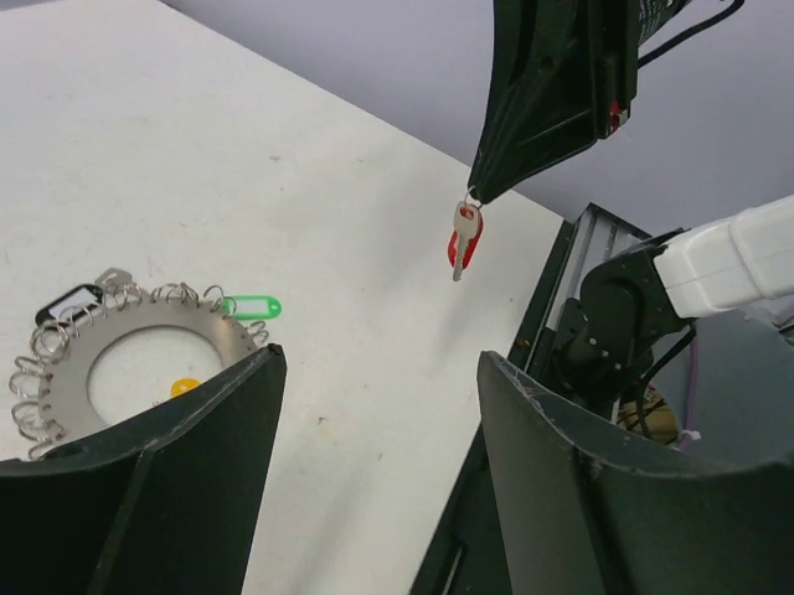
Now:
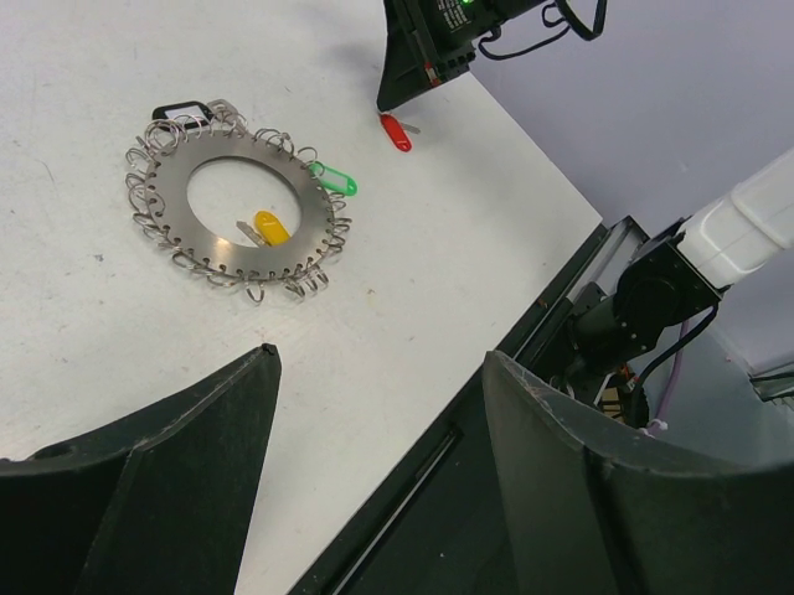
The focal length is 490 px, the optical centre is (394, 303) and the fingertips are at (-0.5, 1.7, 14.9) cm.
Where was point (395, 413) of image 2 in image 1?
[381, 559]
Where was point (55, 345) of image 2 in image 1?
out of view
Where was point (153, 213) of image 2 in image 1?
[53, 438]
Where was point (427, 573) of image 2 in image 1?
out of view
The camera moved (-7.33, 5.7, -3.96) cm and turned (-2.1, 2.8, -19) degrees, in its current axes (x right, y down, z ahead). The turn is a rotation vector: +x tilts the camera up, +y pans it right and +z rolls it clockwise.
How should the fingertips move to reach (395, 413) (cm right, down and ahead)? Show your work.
Match in image 1: (381, 559)
Lens distortion: small
Corrected for the turn = (381, 559) rotated by (2.1, -2.8, 19) degrees = (279, 517)
Disparity in x = 279 - 395 = -116 px
Pixels from centre = 279 - 394 = -115 px
Depth = (focal length * move right - pixels from centre * move ahead) / disparity = (490 * (-7.33) - (-115) * (-3.96)) / (-116) = (-3591.7 - 455.4) / (-116) = -4047.1 / (-116) = 34.9 cm
Right of the camera = (x - centre x) * depth / focal length = (395 - 394) * 34.9 / 490 = 0.1 cm
Down from the camera = (y - centre y) * depth / focal length = (413 - 303) * 34.9 / 490 = 7.8 cm
From the fingertips = (right, down, depth) - fingertips = (0.1, 7.8, 34.9) - (-0.5, 1.7, 14.9) = (0.6, 6.1, 20.0) cm
Would the fingertips close on that exact spot? no
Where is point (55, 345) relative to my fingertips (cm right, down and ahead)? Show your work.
Match in image 1: out of view, so can't triangulate
Depth: about 26.0 cm
Right of the camera: about -18.3 cm
Down from the camera: about 2.3 cm
From the fingertips = (right, down, depth) - fingertips = (-18.3, 2.3, 26.0) - (-0.5, 1.7, 14.9) = (-17.8, 0.6, 11.1) cm
Would the fingertips close on that exact spot? no
